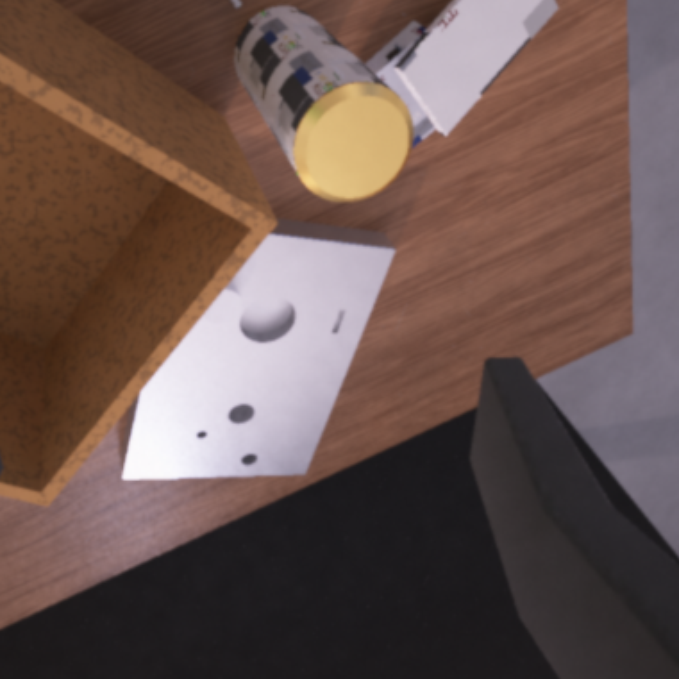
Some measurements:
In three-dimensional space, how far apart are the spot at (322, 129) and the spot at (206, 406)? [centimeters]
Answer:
27.7cm
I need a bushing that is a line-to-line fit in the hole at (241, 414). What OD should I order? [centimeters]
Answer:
2.0cm
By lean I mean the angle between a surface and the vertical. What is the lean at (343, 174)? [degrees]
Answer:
90 degrees
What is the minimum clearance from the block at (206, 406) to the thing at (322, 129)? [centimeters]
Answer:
7.5cm
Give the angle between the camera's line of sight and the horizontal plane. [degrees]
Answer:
47 degrees
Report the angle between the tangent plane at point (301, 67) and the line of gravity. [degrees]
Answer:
0 degrees
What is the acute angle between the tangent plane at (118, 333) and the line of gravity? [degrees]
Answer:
0 degrees
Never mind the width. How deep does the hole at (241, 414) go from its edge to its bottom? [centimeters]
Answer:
1.1cm
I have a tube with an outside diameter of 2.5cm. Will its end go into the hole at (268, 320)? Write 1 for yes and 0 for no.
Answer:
1
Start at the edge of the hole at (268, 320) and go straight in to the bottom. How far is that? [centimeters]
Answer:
1.1cm
